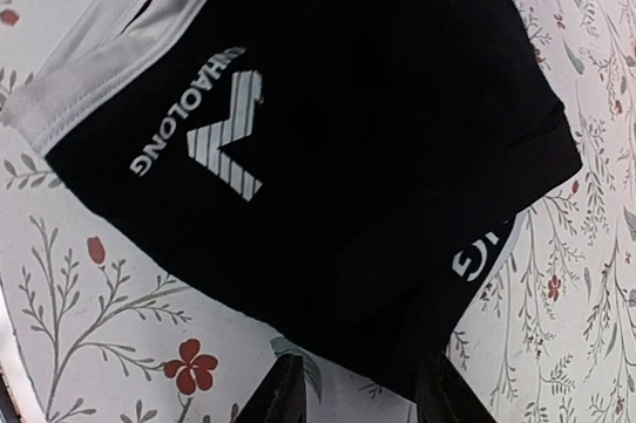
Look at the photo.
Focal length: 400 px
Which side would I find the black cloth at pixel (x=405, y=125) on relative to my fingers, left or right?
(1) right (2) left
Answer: 1
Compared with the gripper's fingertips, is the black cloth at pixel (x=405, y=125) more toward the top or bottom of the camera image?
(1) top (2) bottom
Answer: 1
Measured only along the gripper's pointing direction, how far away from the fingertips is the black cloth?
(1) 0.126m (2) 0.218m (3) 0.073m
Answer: 3
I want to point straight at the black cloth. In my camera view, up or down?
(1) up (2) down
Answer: 1
